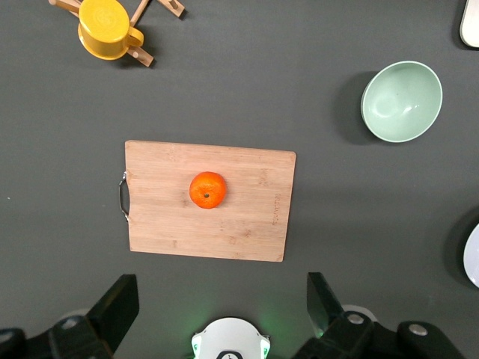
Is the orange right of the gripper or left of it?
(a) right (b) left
(b) left
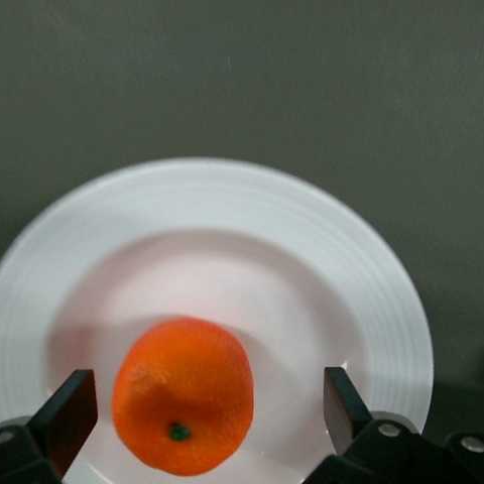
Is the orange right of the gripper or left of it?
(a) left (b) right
(a) left
